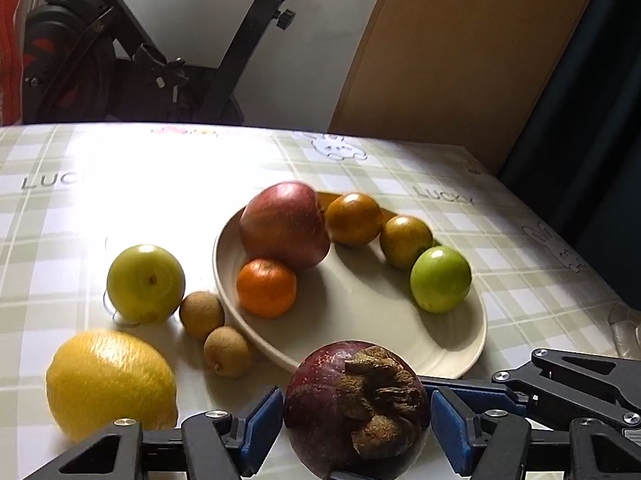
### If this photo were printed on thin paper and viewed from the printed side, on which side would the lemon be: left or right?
left

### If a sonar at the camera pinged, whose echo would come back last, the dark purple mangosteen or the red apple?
the red apple

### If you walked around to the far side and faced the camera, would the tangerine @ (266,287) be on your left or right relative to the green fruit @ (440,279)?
right

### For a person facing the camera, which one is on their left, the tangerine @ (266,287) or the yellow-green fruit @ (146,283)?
the tangerine

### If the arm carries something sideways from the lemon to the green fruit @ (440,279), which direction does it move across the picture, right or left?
right

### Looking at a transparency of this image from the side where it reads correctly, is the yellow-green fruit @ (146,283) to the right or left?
left

